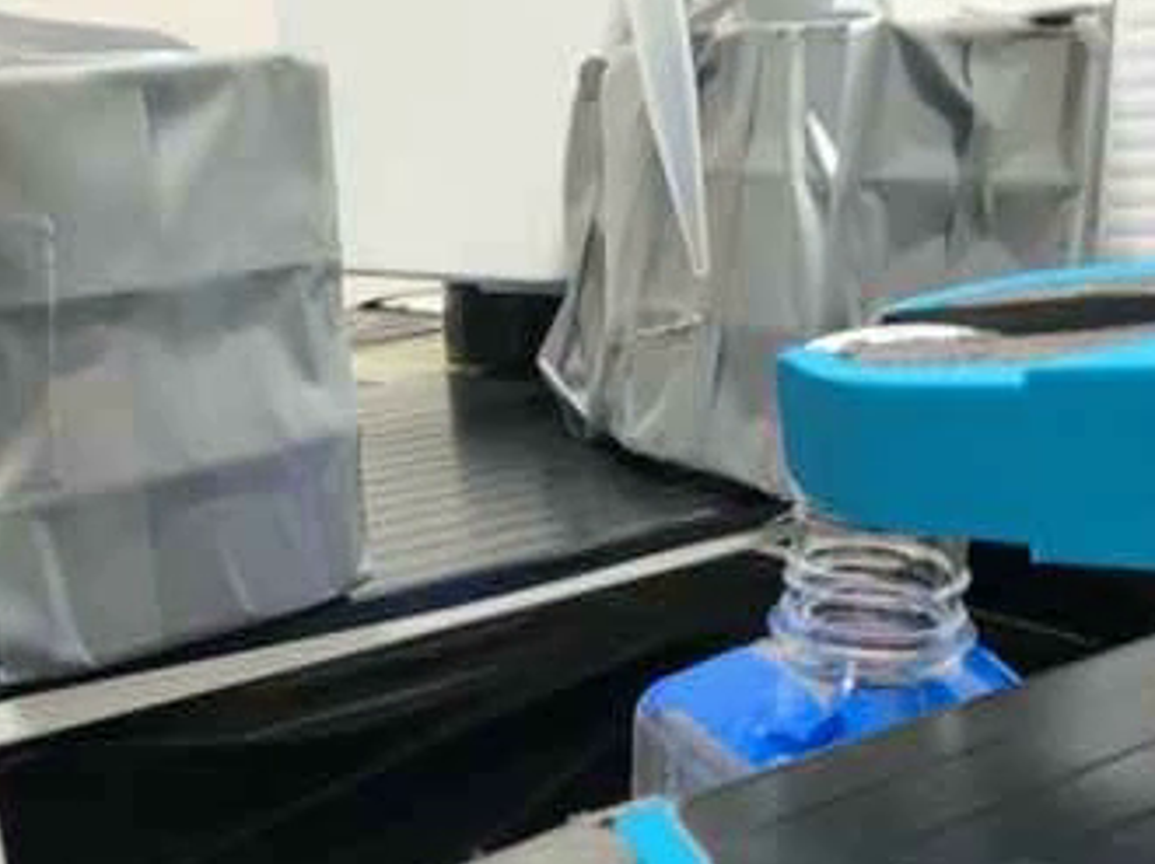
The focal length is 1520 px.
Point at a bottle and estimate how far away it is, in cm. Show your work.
Pixel: (869, 652)
Endpoints: (659, 682), (966, 574)
Apparent size = sqrt((966 - 659)**2 + (682 - 574)**2) = 325 px
Real size ~ 6.9 cm
Depth = focal length * real size / apparent size = 1520 * 6.9 / 325 = 32.3 cm
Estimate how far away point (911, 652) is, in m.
0.296
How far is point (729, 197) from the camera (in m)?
0.390
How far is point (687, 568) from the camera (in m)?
0.396
